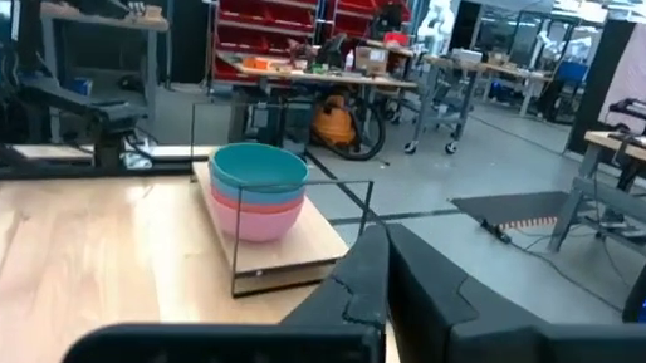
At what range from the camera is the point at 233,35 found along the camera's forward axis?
4331 mm

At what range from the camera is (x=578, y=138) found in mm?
4719

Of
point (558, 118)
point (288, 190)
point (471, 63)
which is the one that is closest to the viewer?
point (288, 190)

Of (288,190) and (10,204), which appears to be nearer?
(288,190)

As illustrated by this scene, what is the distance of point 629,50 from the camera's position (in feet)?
13.541

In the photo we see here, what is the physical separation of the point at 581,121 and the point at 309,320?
220.44 inches

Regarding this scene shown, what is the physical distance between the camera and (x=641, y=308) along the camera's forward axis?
76.77 inches

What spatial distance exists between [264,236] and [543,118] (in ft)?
21.332

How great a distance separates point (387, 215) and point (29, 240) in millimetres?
2319

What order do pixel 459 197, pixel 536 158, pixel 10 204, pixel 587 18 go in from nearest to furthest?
pixel 10 204 → pixel 459 197 → pixel 536 158 → pixel 587 18

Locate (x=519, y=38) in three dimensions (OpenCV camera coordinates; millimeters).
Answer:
(2812, -2046, 5635)

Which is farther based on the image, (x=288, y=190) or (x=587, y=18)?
(x=587, y=18)

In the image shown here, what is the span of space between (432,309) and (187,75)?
188.77 inches

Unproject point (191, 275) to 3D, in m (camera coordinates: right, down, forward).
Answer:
(-0.199, 0.143, 0.631)

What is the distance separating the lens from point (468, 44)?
5766mm

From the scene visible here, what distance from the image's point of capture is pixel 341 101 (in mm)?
3624

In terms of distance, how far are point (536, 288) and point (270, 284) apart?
2.069 meters

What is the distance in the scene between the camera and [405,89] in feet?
13.659

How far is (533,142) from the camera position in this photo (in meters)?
5.168

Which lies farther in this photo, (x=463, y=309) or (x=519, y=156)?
(x=519, y=156)

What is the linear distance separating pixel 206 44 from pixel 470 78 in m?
2.799

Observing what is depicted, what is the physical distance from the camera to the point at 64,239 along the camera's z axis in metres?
0.667

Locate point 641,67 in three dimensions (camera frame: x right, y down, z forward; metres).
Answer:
(3.327, -1.193, 4.046)
